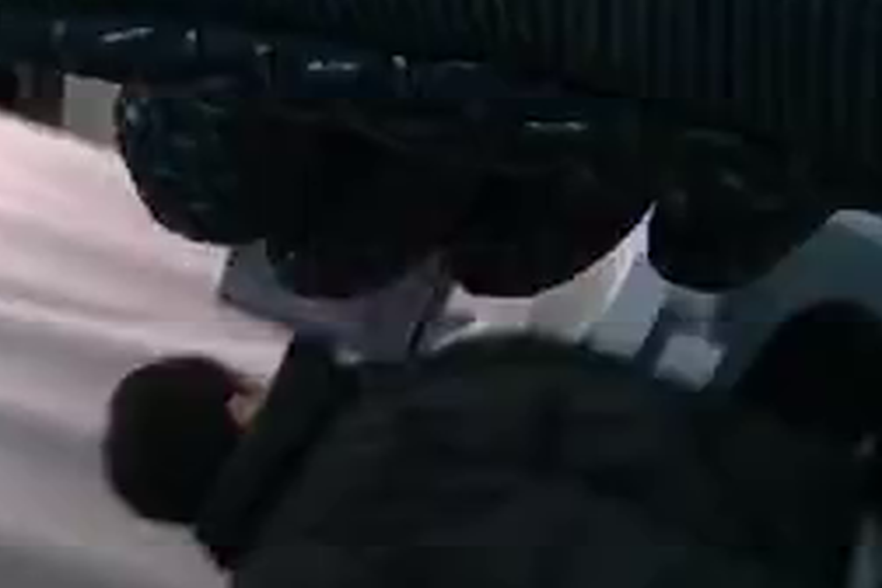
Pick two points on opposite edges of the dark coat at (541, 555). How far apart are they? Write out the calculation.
True size ~ 55.3 cm
Edges: (231, 575), (853, 536)
Size in pixels = sqrt((853 - 231)**2 + (575 - 536)**2) = 623 px
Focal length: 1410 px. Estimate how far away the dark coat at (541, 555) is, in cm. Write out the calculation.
Depth = focal length * true size / size in pixels = 1410 * 55.3 / 623 = 125.2 cm
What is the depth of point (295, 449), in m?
1.321
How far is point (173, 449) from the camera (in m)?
1.409
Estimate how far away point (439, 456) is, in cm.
124.4
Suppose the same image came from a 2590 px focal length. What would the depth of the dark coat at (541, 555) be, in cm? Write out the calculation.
Depth = focal length * true size / size in pixels = 2590 * 55.3 / 623 = 229.9 cm
